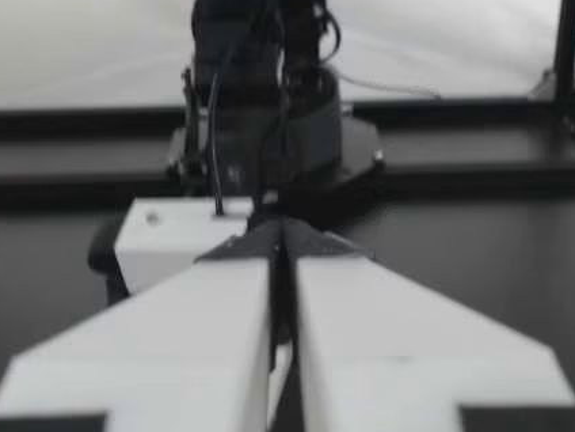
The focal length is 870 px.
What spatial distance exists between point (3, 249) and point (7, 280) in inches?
1.94

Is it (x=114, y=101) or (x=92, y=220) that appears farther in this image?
(x=114, y=101)

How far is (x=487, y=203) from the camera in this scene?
745 millimetres

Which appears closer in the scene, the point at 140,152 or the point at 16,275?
the point at 16,275

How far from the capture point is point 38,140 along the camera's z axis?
895 mm

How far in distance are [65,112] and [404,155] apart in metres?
0.362

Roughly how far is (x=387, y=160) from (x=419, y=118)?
10.4 cm

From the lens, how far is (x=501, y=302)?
61.7 cm

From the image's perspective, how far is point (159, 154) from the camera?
856mm

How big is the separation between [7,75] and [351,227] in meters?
0.497

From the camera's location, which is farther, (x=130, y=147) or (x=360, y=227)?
(x=130, y=147)

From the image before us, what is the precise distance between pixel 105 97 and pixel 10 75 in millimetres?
109

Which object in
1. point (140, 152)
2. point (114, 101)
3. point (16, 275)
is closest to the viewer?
point (16, 275)

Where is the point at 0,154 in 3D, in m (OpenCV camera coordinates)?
(-0.288, -0.062, 0.869)

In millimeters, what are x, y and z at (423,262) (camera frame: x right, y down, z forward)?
(105, 36, 666)

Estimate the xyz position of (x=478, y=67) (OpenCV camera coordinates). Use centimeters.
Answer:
(21.0, -16.4, 95.0)

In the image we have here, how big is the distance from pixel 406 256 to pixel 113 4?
0.498m

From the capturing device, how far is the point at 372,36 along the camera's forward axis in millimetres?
958

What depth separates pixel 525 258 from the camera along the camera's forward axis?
2.182 ft

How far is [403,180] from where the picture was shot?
2.529 feet

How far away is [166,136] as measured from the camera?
89.0 cm

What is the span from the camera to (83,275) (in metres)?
0.665

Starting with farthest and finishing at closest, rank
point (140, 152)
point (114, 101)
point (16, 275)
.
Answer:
point (114, 101), point (140, 152), point (16, 275)
